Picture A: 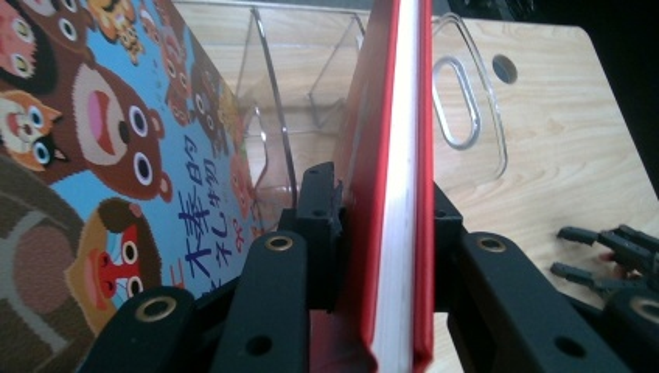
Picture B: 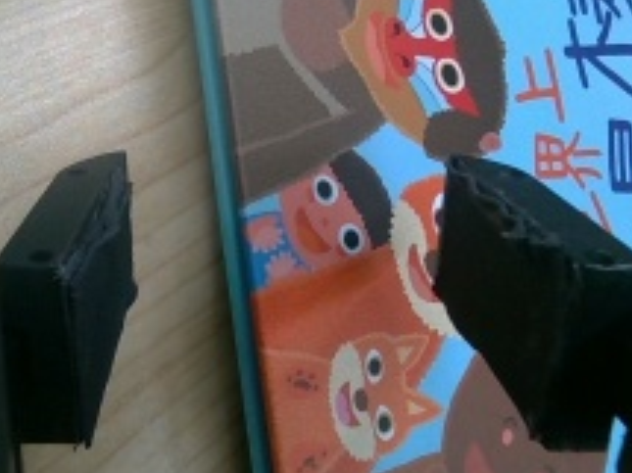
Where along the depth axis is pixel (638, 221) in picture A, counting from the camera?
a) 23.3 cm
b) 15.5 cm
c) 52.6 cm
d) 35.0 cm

c

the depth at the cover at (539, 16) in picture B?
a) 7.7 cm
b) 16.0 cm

b

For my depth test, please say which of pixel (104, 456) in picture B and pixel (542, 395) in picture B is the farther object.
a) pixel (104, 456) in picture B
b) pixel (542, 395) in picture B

a

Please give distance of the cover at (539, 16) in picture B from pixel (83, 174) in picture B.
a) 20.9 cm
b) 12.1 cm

b

